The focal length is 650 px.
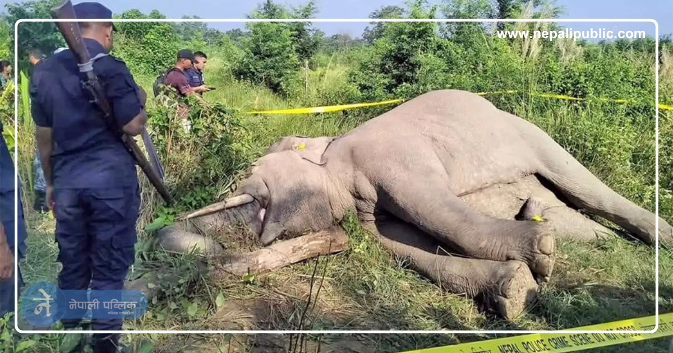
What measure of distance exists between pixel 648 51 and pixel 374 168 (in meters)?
1.59

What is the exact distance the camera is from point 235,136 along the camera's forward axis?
3270mm

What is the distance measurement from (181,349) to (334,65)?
4.95 feet

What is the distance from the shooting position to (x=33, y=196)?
2867 millimetres

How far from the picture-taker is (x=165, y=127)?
123 inches

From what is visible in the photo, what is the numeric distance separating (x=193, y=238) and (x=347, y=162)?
115cm

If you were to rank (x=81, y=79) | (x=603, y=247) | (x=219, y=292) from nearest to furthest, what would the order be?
(x=81, y=79) < (x=219, y=292) < (x=603, y=247)

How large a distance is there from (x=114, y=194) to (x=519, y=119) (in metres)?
2.09

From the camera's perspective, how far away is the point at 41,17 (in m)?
2.85

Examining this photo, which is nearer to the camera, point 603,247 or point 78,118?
point 78,118

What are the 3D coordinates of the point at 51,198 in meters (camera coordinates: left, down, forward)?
(1.21, 0.09, 2.76)

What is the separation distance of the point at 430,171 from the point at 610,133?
1.03m

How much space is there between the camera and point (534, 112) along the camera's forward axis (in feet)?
11.2

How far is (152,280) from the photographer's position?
118 inches

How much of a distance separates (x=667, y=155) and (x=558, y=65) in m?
0.70

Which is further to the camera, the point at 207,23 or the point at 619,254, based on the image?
the point at 619,254

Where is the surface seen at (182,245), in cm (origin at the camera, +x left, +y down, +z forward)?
(75, 34, 317)

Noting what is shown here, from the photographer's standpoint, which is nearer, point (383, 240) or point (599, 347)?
point (599, 347)

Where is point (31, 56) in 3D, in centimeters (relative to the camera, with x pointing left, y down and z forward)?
(133, -53, 283)

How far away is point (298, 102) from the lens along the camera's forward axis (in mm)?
3219

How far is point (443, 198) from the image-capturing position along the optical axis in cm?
373

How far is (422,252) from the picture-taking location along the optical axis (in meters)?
3.69

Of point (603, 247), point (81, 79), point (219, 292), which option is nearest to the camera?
point (81, 79)
